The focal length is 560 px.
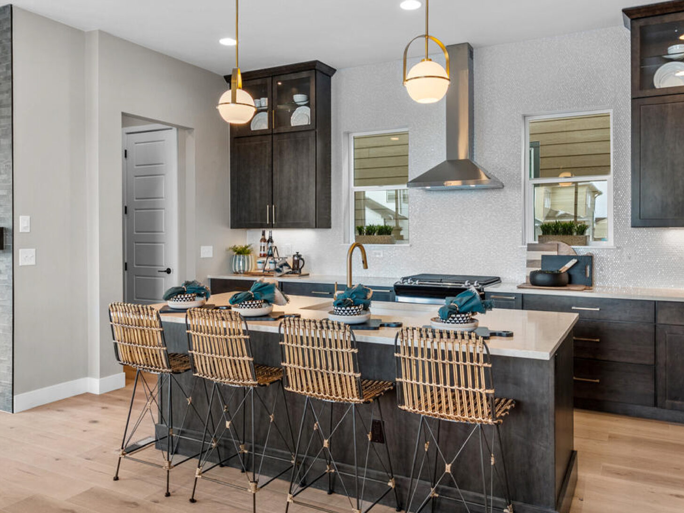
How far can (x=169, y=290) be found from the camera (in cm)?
322

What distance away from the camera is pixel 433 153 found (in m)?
5.17

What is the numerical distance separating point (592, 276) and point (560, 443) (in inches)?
92.5

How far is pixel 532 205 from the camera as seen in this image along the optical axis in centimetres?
486

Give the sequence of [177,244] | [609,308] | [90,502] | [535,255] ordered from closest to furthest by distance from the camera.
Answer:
[90,502] → [609,308] → [535,255] → [177,244]

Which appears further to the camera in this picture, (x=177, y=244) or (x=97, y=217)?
(x=177, y=244)

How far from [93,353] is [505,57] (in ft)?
14.1

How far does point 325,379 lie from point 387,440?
0.52m

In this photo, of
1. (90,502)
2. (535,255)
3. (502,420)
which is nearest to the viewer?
(502,420)

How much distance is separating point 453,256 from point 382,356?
2.60 m

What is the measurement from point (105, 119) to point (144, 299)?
2029 millimetres

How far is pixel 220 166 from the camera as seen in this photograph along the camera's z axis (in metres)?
5.94

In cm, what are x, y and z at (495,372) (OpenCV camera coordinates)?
(68, 51, 243)

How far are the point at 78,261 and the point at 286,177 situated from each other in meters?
2.06

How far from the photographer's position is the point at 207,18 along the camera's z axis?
438cm

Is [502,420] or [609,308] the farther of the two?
[609,308]

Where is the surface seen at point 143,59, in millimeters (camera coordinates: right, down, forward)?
(-1753, -1748, 5038)

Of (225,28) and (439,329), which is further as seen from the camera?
(225,28)

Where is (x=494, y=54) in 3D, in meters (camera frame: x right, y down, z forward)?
(1.35, -1.78, 4.87)

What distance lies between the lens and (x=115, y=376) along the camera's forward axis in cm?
479

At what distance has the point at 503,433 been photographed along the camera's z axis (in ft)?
7.88

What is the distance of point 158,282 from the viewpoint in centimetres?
582

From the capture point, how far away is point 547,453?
232 centimetres
